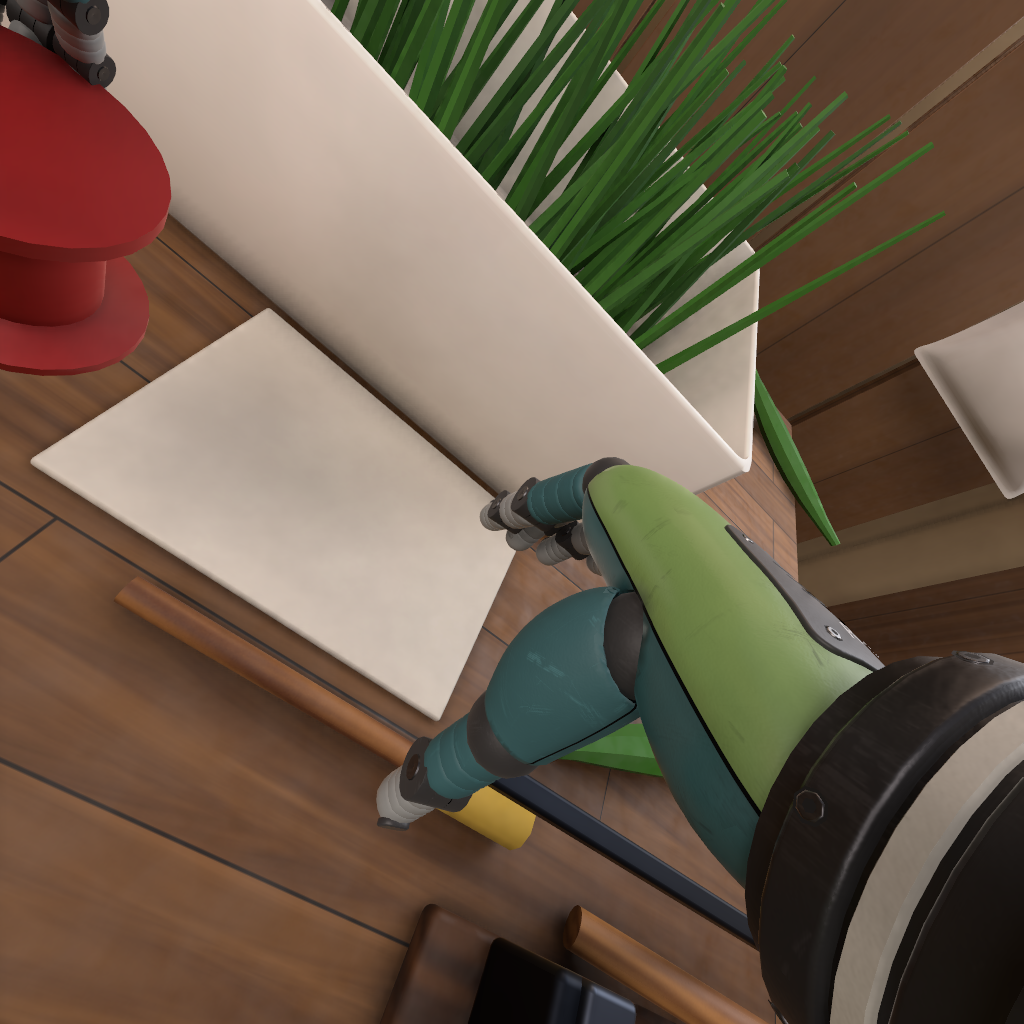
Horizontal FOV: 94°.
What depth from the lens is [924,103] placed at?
1.35 meters

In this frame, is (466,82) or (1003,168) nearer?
(466,82)

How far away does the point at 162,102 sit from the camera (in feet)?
1.31

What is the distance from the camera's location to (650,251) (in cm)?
63.0

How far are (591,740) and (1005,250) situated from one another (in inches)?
74.20

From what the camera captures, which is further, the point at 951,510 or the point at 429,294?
the point at 951,510

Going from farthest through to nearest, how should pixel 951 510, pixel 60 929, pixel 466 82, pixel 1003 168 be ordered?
pixel 951 510, pixel 1003 168, pixel 466 82, pixel 60 929

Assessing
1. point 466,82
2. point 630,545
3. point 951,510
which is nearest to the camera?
point 630,545

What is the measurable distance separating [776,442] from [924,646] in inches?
50.85

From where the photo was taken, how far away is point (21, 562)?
0.32 m

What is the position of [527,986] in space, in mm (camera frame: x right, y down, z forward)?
(11, 334, 336)

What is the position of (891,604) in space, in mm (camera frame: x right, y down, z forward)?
(1597, 389, 2007)

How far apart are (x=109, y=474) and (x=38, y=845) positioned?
0.797 feet

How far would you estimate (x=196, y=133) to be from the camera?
410 mm

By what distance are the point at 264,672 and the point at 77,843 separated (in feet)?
0.44

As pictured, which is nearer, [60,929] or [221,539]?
[60,929]

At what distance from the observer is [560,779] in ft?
1.68

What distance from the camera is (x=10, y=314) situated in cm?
22.2

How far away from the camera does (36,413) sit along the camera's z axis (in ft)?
1.18

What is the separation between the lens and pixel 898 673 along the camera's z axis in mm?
65

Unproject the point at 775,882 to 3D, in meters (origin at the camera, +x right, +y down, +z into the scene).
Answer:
(0.031, 0.044, 0.057)

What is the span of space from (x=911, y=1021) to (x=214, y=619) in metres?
0.43

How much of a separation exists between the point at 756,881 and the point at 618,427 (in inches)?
17.15
